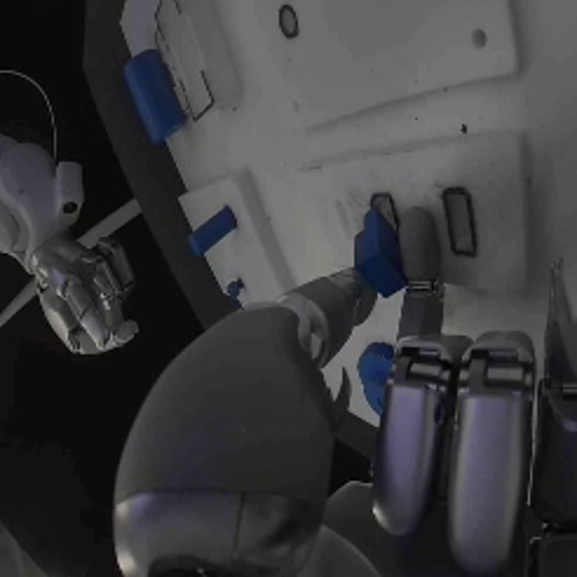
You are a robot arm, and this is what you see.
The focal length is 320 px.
the depth at the spot at pixel 167,17 (centimeters)?
16.9 centimetres
Who is nearer to the camera, the spot at pixel 268,139 or the spot at pixel 256,8?
the spot at pixel 256,8
Check which of the spot at pixel 277,1 and the spot at pixel 289,207 is farther from the camera.
the spot at pixel 289,207
Tell me if the spot at pixel 184,87 is farther away than the spot at pixel 404,120. (Y/N)
Y
